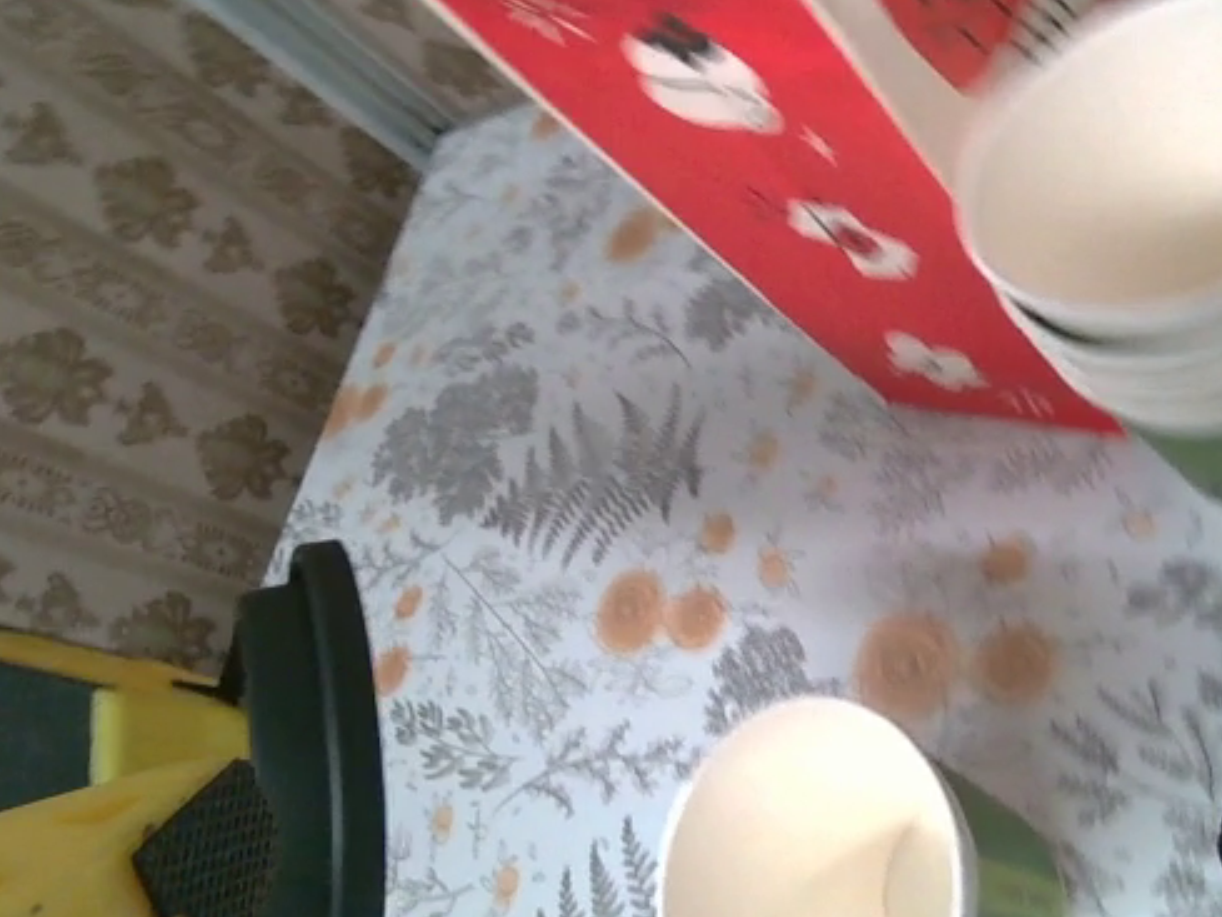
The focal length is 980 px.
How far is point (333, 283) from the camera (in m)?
0.806
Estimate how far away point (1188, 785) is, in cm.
29.3
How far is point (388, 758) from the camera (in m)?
0.518
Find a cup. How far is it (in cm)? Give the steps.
Pixel: (845, 883)
Opposite edges: (663, 862), (1053, 862)
Apparent size = 1053 - 663 = 390 px
Real size ≈ 11.4 cm
Depth = focal length × real size / apparent size = 980 × 11.4 / 390 = 28.6 cm
